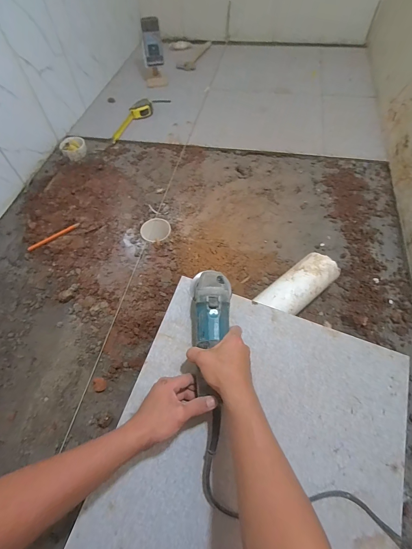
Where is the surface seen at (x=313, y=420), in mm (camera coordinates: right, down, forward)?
(196, 268, 507)

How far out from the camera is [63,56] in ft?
3.33

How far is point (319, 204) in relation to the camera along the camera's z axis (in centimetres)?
88.8

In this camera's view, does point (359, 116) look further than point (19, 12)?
Yes

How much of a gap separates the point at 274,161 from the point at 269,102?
16.09 inches

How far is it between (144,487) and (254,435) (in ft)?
0.79

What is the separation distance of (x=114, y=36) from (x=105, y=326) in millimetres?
1475

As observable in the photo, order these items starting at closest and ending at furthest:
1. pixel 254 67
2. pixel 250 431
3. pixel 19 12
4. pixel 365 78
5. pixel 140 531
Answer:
pixel 250 431, pixel 140 531, pixel 19 12, pixel 365 78, pixel 254 67

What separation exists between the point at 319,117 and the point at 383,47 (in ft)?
1.47

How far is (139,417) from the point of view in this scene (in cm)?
40.7

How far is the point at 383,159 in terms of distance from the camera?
101.0 centimetres

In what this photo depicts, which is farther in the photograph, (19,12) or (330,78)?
(330,78)

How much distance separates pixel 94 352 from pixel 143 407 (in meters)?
0.28

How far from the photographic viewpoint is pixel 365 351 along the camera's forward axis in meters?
0.57

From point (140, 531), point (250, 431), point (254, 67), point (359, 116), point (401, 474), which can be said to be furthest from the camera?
point (254, 67)

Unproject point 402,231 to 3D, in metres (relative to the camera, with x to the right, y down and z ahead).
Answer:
(0.561, -0.124, 0.801)

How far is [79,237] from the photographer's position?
84.7 cm

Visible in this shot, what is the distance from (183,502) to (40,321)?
21.07 inches

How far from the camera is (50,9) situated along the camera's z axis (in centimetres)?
97.5

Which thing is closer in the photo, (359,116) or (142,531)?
(142,531)

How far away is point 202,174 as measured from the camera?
986 mm

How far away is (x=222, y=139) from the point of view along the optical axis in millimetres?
1082

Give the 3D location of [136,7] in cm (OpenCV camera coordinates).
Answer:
(-37.4, -143.8, 151.7)
